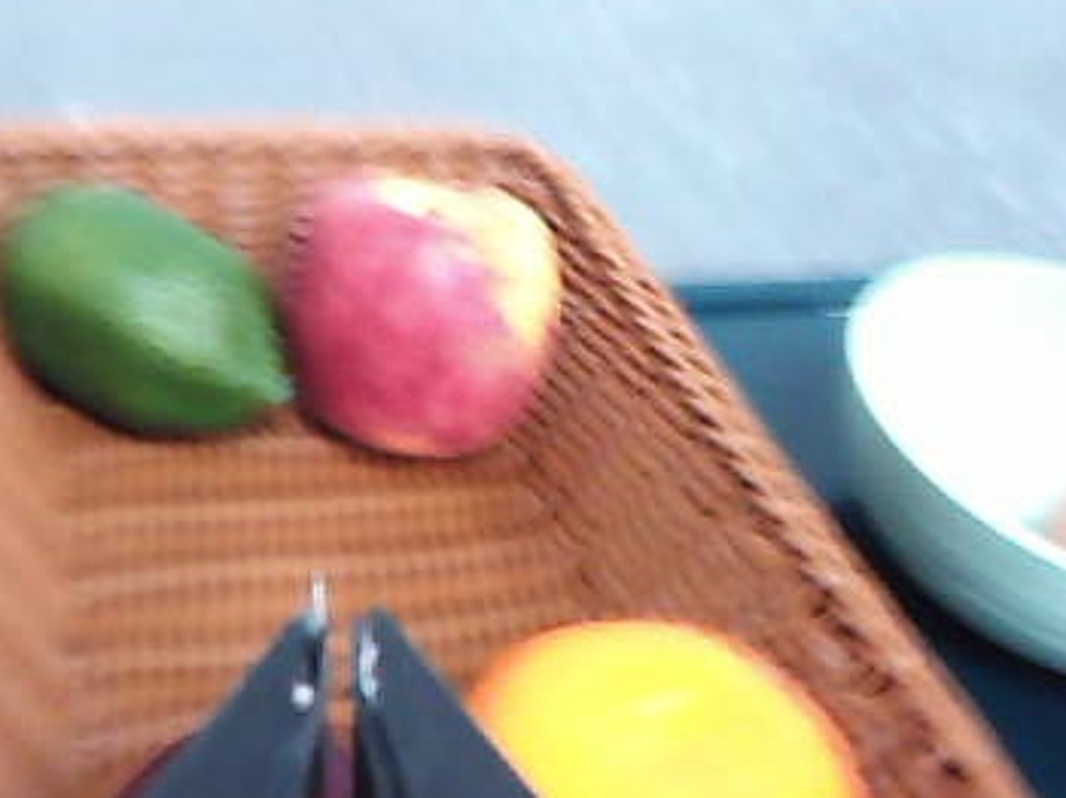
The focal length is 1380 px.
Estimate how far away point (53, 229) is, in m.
0.36
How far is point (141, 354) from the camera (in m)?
0.34
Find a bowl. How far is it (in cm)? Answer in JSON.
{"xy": [1006, 373], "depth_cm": 41.4}
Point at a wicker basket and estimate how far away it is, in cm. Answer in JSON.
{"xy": [92, 577], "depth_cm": 33.3}
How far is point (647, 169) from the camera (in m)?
0.56
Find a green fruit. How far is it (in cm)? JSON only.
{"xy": [135, 312], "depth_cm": 34.4}
